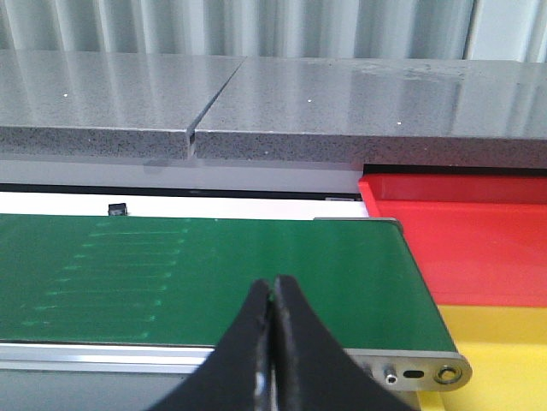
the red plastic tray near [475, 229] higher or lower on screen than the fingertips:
higher
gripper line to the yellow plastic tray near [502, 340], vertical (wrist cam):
down: 6 inches
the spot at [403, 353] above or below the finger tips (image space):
below
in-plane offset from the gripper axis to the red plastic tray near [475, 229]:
right: 9 inches; down: 6 inches
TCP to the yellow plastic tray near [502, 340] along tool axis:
7 inches
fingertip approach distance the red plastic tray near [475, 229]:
14 inches
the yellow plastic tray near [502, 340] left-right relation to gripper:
right
